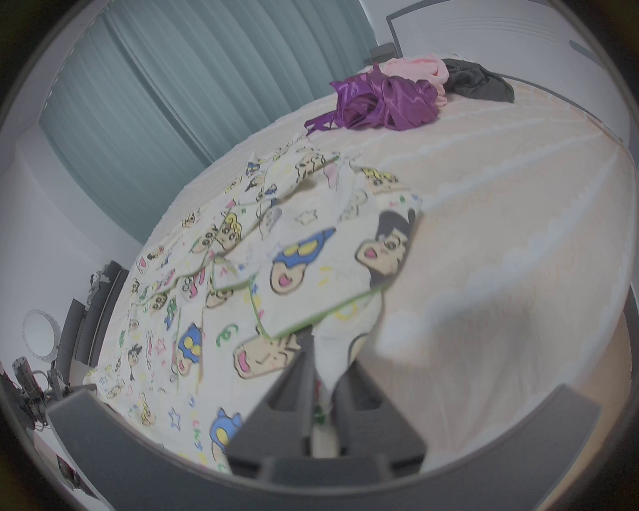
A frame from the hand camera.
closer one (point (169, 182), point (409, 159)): Point (409, 159)
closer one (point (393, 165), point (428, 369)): Point (428, 369)
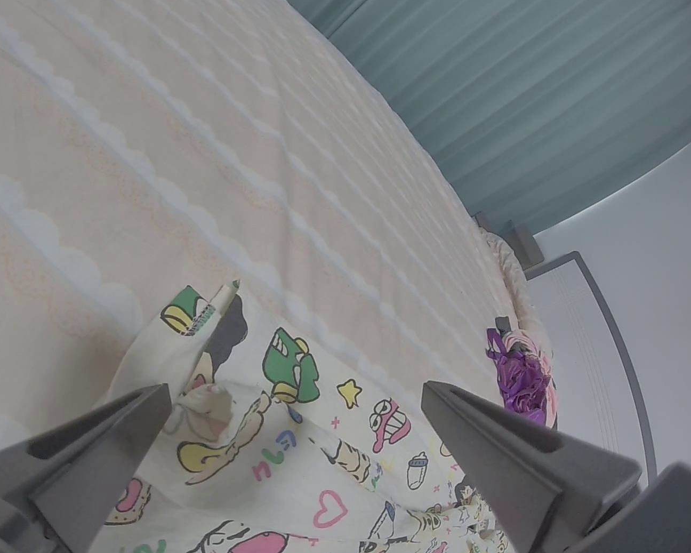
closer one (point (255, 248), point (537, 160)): Point (255, 248)
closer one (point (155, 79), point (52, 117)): Point (52, 117)
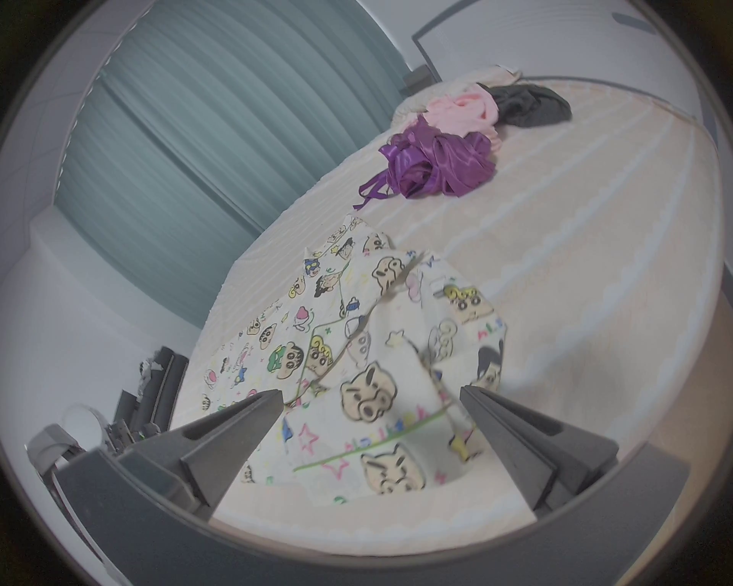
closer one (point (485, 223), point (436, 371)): Point (436, 371)
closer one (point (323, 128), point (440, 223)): Point (440, 223)
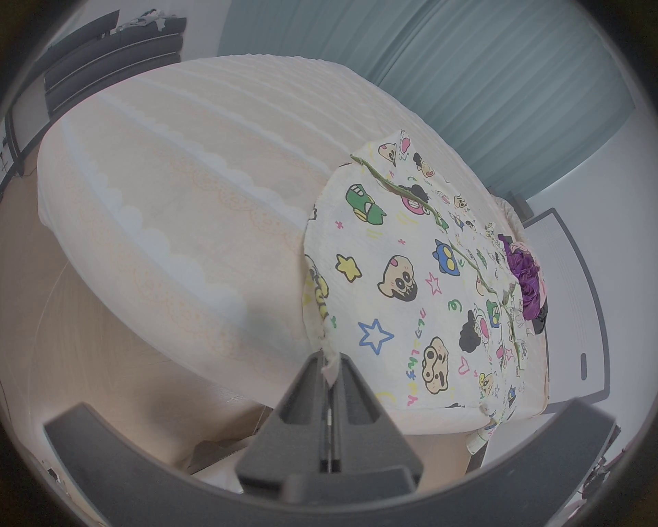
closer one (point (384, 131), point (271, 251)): Point (271, 251)
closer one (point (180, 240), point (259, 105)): Point (180, 240)
